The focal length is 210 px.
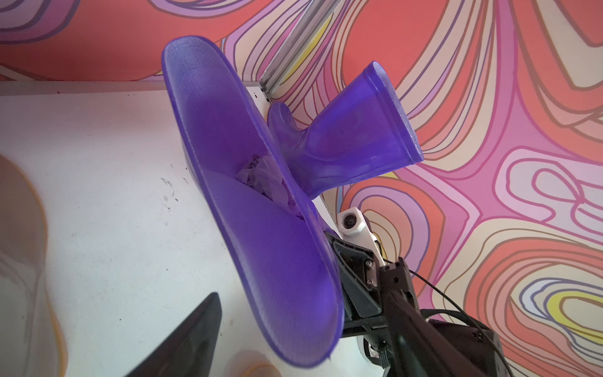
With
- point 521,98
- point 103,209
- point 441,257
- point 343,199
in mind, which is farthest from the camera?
point 343,199

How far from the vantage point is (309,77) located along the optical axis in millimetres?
535

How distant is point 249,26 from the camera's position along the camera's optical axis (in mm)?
413

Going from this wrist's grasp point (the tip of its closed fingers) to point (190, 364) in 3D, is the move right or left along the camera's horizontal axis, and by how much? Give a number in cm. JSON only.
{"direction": "left", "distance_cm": 3.9}

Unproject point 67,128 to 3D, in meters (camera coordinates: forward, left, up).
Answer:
(0.278, 0.310, 0.071)

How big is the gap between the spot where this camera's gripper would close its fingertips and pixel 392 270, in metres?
0.16

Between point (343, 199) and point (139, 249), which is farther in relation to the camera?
point (343, 199)

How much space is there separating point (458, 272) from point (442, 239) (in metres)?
0.08

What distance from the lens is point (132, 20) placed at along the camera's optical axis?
294 millimetres

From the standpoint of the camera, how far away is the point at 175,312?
0.925 ft

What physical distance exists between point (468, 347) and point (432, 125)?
33.5 cm

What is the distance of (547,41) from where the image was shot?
0.956 feet

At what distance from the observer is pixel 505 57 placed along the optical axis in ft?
1.05

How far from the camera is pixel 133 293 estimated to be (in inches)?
10.34

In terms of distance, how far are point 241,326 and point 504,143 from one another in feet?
1.66

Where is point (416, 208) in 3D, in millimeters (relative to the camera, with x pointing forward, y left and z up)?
(467, -251, -47)

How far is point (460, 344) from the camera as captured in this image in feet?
0.68

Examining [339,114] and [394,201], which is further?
[394,201]

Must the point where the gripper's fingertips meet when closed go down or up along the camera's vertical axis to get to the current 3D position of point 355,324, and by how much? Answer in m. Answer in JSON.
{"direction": "down", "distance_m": 0.076}

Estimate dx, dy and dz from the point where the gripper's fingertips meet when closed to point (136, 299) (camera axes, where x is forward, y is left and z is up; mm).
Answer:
(167, 207, -83)

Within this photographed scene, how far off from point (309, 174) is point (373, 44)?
27.8 cm

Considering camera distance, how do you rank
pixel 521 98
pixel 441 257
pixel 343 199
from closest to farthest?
pixel 521 98 < pixel 441 257 < pixel 343 199

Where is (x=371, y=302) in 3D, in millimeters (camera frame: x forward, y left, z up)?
(189, -62, -98)

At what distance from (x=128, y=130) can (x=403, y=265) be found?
16.47 inches

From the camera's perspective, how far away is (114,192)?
0.937 feet

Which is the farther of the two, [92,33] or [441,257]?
[441,257]

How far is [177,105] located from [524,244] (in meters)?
0.54
